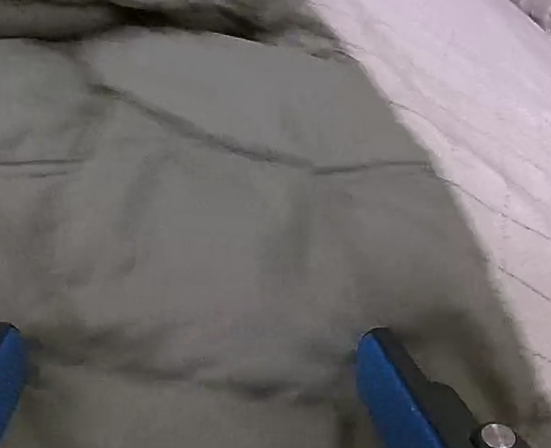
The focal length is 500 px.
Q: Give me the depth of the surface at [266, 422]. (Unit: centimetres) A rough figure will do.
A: About 10 centimetres.
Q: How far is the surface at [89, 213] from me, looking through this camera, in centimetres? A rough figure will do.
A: About 12 centimetres.
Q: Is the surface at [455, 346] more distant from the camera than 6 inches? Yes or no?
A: No.
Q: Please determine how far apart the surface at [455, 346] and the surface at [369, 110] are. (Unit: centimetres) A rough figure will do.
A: About 9 centimetres.
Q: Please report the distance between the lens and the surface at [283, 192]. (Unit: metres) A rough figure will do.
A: About 0.14 metres.
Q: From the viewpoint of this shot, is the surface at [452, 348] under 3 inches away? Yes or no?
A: No.
